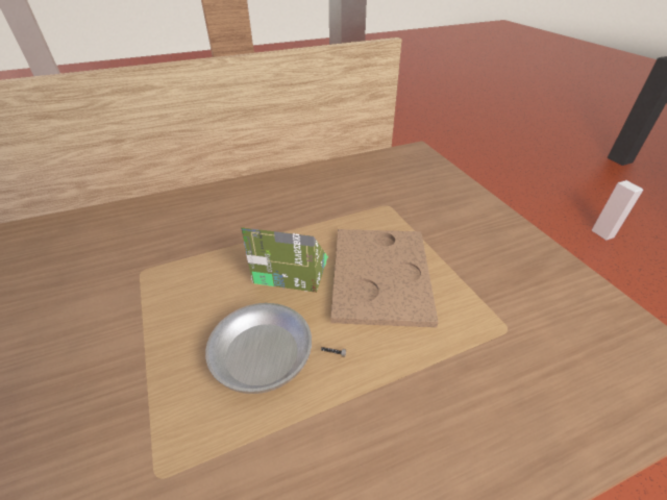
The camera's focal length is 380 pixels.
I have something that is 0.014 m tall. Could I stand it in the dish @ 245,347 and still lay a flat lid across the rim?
yes

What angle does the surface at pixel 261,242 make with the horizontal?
90 degrees

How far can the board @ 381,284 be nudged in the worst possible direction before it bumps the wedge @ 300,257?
0.014 m

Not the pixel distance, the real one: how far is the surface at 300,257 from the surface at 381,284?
0.134 m

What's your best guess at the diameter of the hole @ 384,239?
0.038 m

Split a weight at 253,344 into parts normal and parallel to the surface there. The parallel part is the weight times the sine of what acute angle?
0 degrees

